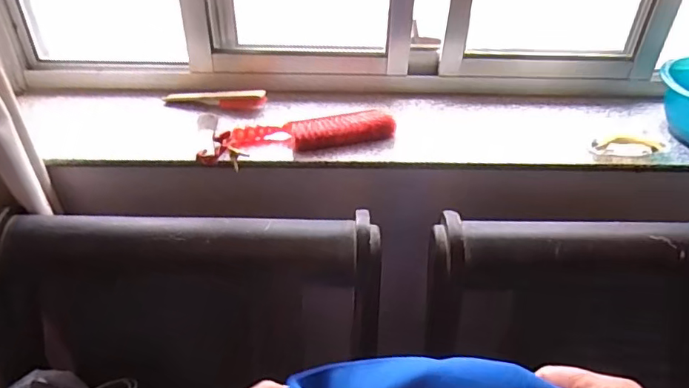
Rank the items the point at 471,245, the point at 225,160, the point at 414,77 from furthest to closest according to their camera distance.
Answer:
the point at 414,77, the point at 225,160, the point at 471,245

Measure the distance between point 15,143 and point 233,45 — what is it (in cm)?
43.7

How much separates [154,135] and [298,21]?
36.8 cm

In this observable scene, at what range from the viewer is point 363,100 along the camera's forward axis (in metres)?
1.124

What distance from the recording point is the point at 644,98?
111.7 cm

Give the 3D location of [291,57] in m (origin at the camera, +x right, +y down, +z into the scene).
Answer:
(-0.109, -0.282, 1.096)

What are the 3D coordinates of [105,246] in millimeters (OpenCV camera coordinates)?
(-370, 82, 823)

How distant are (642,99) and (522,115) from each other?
0.275 m

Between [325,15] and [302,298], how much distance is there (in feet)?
1.867

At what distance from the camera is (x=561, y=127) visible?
1.016m

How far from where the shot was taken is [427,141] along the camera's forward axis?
98.3cm

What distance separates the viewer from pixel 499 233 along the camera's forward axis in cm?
81.0

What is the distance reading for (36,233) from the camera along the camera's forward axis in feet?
2.695

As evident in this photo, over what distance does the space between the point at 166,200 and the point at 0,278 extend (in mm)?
338

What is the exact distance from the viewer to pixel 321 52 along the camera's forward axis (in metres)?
1.094

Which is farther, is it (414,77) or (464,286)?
(414,77)

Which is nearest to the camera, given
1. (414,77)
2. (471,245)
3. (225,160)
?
(471,245)

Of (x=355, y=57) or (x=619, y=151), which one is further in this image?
(x=355, y=57)

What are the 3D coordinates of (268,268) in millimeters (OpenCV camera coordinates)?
(-120, 118, 840)

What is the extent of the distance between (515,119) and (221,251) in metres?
0.619

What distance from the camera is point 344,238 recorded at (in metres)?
0.823

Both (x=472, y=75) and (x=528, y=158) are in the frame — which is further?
(x=472, y=75)

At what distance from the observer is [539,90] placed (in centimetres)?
111.4
